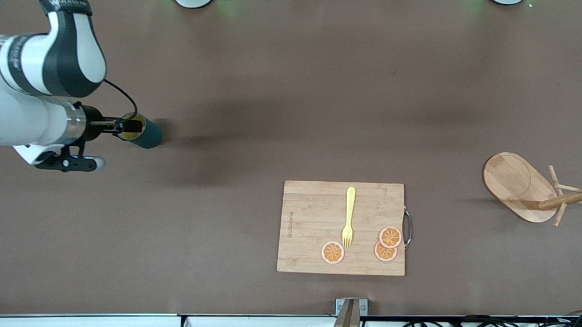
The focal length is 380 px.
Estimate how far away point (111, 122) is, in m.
0.797
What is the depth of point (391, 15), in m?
1.268
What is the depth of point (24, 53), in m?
0.566
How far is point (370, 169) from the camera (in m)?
1.088
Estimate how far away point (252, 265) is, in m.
1.004
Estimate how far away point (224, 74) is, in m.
1.209
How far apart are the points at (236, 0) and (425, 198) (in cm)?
89.5
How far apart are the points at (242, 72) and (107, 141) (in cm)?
44.2
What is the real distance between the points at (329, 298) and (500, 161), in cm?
59.3
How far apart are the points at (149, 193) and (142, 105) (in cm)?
27.6
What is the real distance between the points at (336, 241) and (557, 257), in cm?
57.4
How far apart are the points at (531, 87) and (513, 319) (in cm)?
65.0
